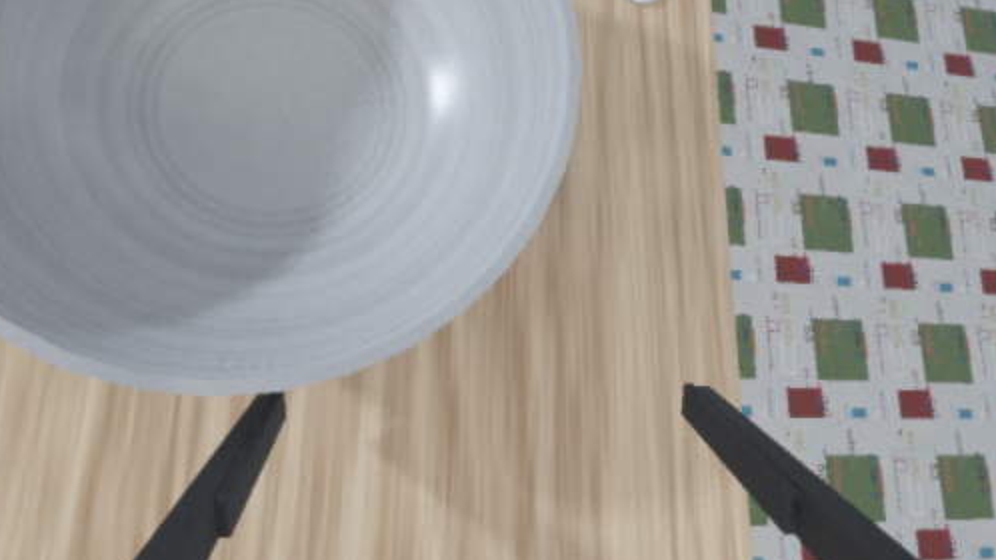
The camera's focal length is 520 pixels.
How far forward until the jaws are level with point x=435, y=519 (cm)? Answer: 0.8 cm
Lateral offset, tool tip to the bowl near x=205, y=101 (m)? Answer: 0.080 m left
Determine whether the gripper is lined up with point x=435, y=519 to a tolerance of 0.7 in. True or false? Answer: false
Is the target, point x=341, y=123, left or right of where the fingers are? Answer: left
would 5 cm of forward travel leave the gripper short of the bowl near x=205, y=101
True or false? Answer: false
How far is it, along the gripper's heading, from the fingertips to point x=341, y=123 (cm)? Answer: 4.1 cm
